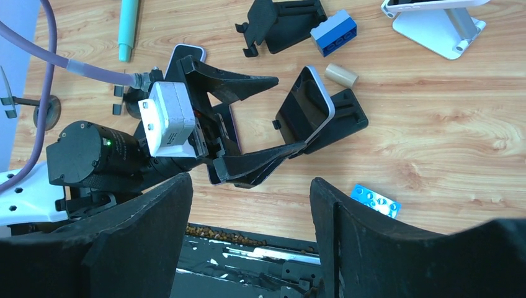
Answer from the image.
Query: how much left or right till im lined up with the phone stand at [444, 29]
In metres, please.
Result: 0.279 metres to the right
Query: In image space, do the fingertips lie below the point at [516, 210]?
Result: no
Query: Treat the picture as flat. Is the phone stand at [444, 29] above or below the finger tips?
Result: above
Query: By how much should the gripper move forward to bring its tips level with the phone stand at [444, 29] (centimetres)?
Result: 30.6 centimetres
